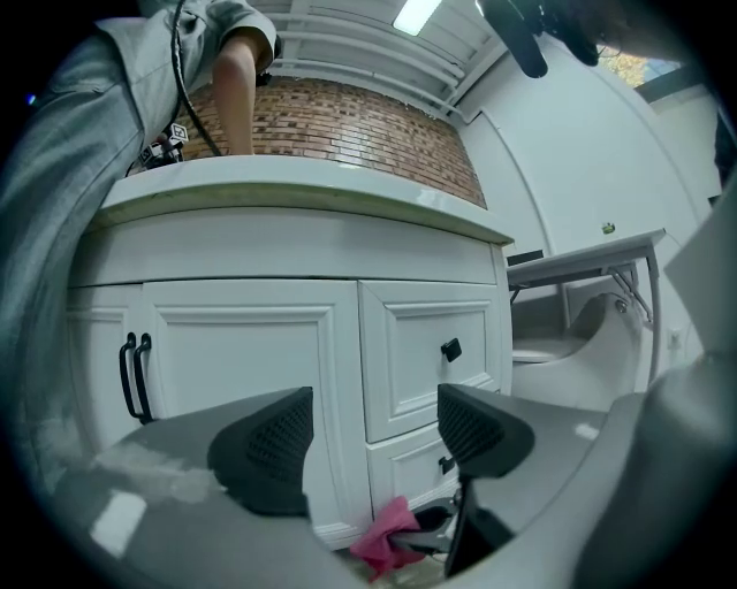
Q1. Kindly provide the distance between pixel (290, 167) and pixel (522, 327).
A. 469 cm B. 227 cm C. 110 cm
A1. C. 110 cm

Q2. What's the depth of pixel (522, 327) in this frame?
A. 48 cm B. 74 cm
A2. B. 74 cm

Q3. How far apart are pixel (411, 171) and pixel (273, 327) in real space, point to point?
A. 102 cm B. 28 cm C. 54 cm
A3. A. 102 cm

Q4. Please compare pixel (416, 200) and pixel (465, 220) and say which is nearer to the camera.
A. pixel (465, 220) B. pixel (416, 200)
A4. B. pixel (416, 200)

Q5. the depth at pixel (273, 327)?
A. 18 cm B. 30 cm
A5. A. 18 cm

